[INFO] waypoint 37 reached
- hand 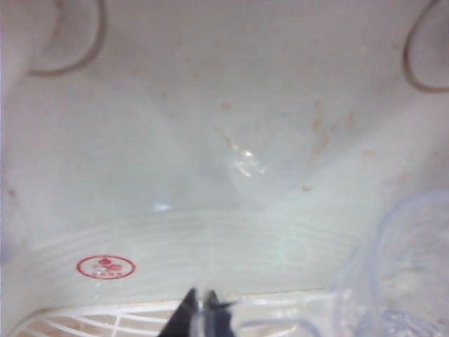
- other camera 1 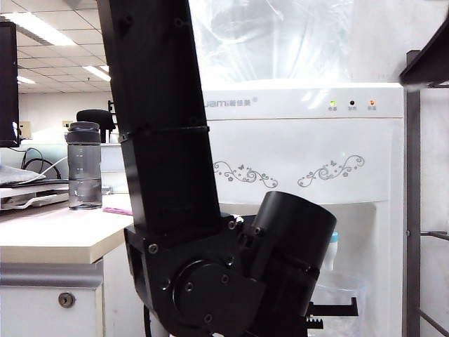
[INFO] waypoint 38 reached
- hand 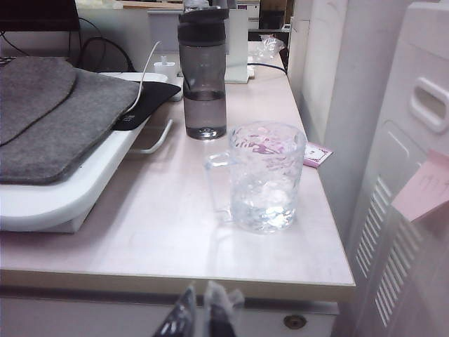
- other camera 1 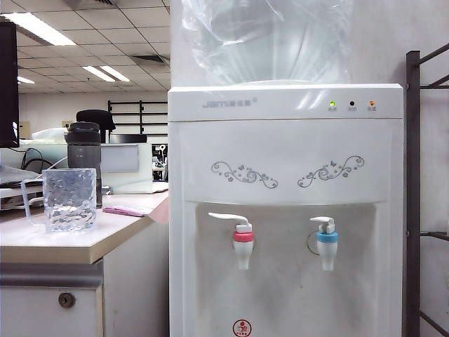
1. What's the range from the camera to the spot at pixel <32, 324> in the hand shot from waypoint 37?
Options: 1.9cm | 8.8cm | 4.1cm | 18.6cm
18.6cm
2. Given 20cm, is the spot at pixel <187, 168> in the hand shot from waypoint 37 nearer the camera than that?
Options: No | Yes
Yes
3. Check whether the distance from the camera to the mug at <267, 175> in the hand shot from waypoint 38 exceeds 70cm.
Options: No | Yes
No
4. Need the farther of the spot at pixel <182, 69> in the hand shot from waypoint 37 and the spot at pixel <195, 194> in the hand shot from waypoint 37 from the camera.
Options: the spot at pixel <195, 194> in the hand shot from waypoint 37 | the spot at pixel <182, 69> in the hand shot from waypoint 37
the spot at pixel <195, 194> in the hand shot from waypoint 37
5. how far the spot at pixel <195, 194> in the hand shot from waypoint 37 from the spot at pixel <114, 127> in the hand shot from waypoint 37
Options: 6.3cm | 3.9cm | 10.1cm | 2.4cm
3.9cm
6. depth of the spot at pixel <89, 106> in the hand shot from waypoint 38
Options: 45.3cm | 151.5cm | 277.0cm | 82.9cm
45.3cm
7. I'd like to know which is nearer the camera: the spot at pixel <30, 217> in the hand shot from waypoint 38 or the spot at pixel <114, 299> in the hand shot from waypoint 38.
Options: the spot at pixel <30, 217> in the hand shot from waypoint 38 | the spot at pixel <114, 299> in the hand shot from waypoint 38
the spot at pixel <30, 217> in the hand shot from waypoint 38
